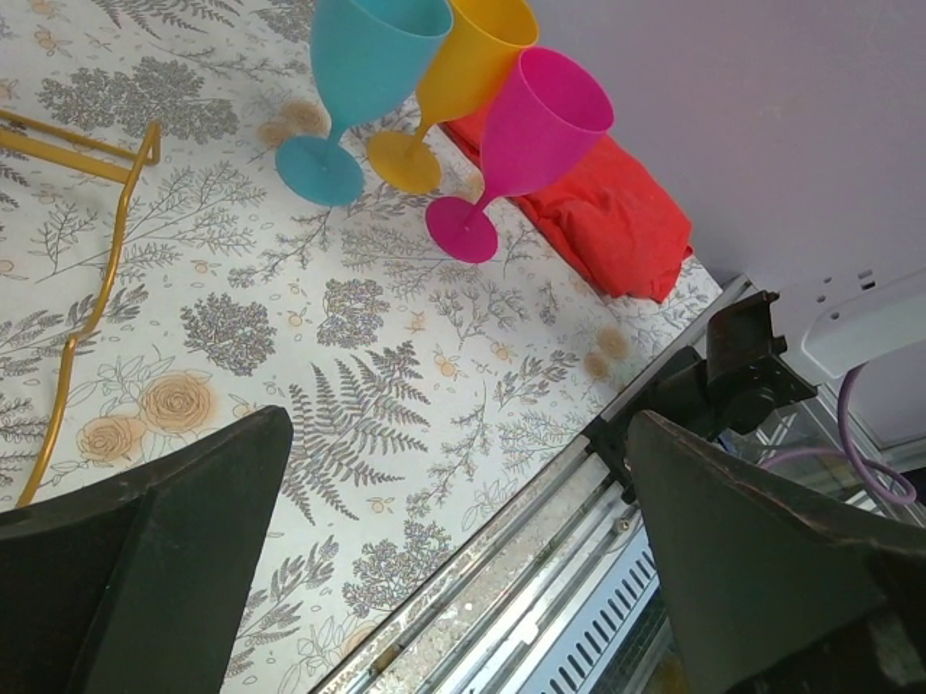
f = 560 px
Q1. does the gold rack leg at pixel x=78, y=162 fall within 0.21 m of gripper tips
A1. no

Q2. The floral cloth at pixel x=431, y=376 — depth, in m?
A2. I'd say 0.438 m.

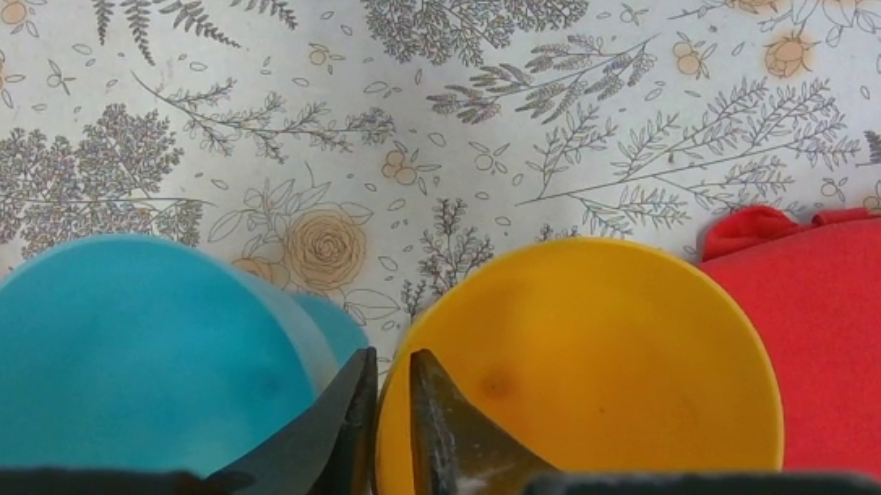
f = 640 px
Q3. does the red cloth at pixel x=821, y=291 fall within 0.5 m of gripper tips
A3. yes

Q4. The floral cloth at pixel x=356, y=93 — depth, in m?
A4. I'd say 0.303 m.

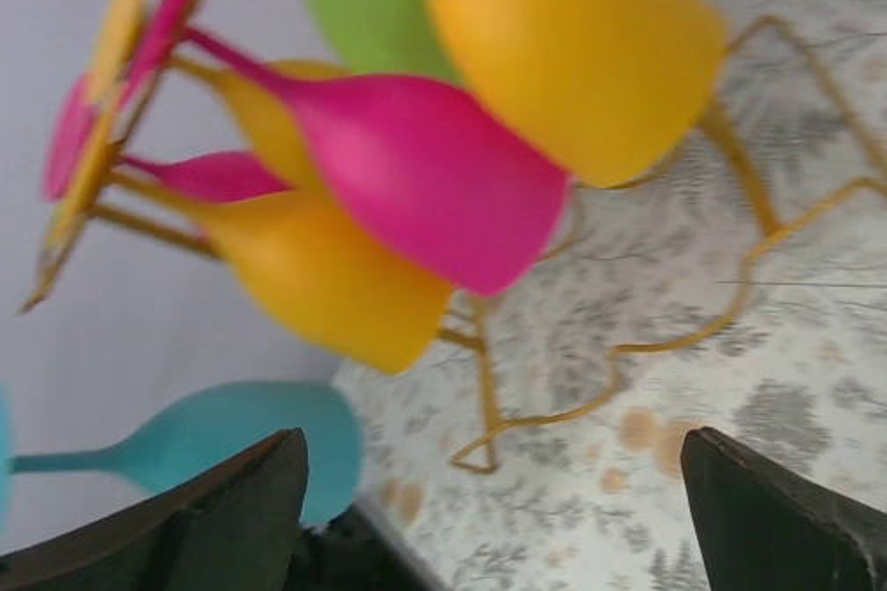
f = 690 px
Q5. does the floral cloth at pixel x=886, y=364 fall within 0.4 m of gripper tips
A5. yes

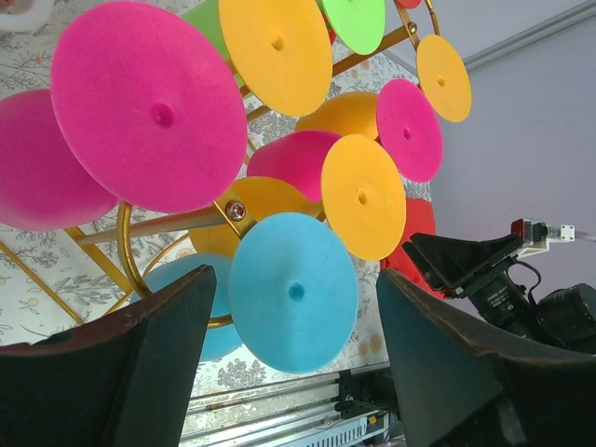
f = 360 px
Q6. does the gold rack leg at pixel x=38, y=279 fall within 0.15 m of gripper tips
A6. no

